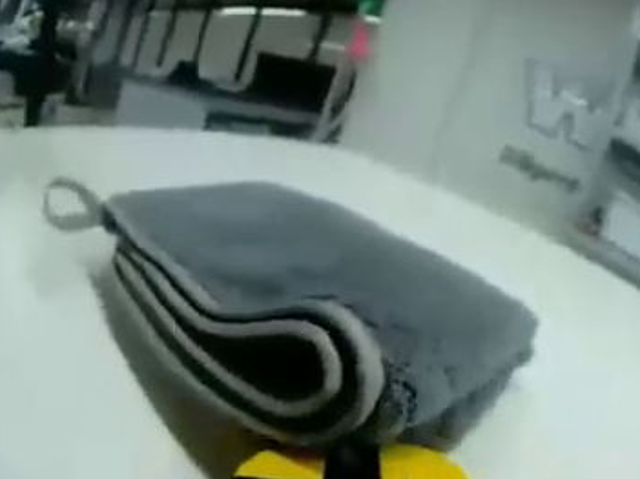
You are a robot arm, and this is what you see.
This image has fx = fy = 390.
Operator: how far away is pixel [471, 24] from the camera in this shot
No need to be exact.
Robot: 2.1 m
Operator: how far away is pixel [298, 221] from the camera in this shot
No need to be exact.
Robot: 0.2 m
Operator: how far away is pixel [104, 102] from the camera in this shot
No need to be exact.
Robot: 3.3 m
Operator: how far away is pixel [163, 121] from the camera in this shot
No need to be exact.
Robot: 2.1 m
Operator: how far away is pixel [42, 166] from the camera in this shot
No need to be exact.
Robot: 0.3 m
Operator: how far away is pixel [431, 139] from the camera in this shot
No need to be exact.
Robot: 2.4 m
